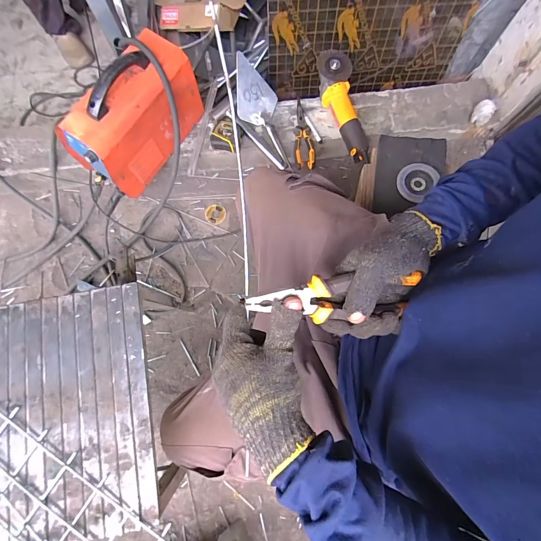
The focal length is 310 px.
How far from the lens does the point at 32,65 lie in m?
1.383

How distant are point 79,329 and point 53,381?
83 millimetres

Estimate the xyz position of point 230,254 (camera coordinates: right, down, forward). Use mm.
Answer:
(-116, -47, 910)

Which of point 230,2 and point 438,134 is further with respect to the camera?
point 230,2

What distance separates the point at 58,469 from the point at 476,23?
4.545ft

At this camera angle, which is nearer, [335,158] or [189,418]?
[189,418]

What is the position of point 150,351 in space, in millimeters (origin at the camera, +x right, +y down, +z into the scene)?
(-329, 223, 863)

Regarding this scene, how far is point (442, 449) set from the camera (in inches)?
10.01

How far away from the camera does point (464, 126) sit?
0.909 meters

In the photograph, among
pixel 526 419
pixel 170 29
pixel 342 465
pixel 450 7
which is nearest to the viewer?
pixel 526 419

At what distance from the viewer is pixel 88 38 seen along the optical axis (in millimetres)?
1369

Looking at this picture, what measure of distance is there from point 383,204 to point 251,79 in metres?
0.516

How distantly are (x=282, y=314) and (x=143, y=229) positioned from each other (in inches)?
27.84

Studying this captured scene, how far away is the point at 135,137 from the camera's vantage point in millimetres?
715

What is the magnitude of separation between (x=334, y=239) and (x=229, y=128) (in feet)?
1.701

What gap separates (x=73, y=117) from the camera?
661 millimetres

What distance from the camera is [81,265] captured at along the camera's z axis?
91.7 centimetres

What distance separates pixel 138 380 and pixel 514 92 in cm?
112.7

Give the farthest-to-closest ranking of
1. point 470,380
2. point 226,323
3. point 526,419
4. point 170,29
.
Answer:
point 170,29 → point 226,323 → point 470,380 → point 526,419

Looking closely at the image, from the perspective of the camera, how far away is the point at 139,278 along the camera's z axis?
0.907 m

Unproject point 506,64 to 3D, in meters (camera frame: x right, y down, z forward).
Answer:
(0.644, -0.562, 0.857)

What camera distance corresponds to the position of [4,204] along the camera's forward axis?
94.7 cm

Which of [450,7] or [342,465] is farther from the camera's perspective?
[450,7]
